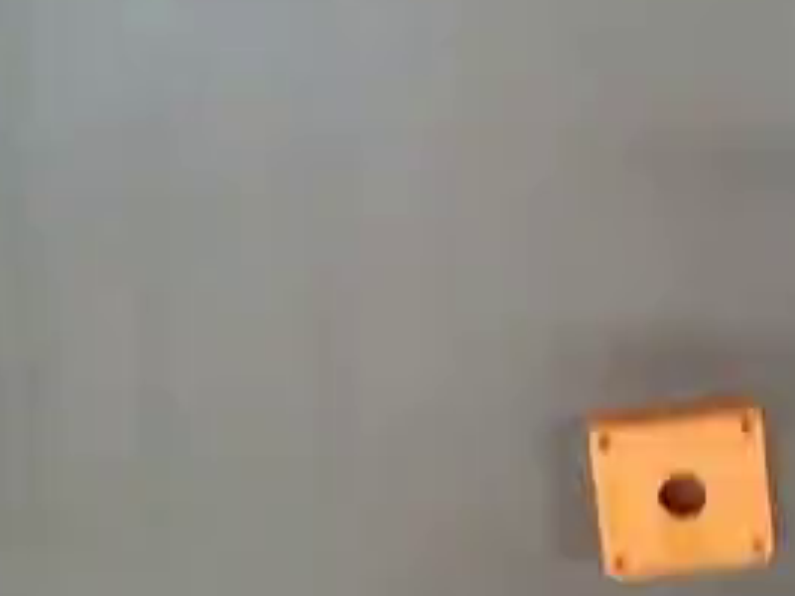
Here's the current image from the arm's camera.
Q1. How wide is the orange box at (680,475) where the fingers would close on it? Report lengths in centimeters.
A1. 7.5 centimeters.

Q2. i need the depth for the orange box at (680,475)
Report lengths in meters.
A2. 0.520 meters.

